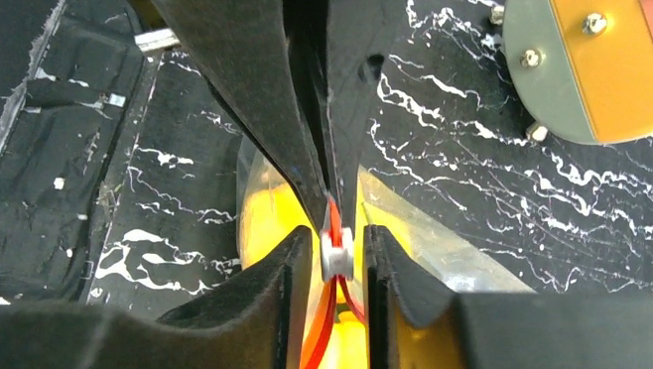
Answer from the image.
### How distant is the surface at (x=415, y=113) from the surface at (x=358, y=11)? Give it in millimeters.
It's about 375 millimeters.

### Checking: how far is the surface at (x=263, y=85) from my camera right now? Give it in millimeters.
Roughly 101 millimeters from the viewpoint.

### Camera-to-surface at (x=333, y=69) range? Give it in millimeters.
107 millimeters.

